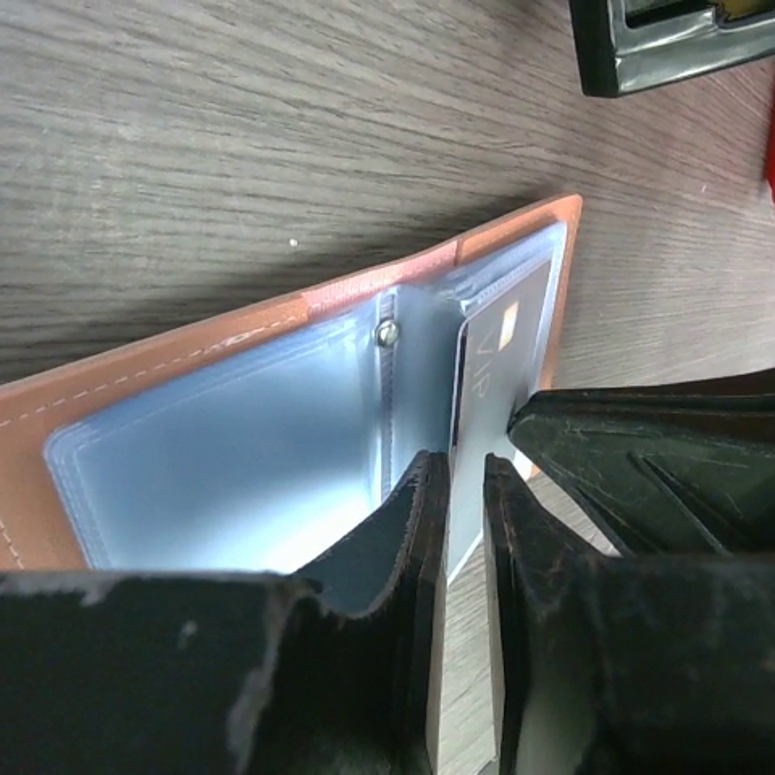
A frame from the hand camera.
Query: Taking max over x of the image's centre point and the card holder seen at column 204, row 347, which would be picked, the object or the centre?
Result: the centre
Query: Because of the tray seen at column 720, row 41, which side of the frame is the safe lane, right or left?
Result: left
